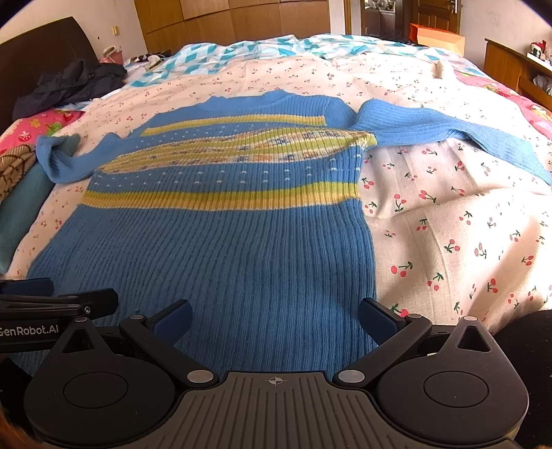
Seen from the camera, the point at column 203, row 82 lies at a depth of 18.3 inches.
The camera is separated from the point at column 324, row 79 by 16.3 inches.
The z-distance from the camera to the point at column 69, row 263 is 7.7 inches.
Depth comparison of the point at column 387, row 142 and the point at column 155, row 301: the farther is the point at column 387, row 142.
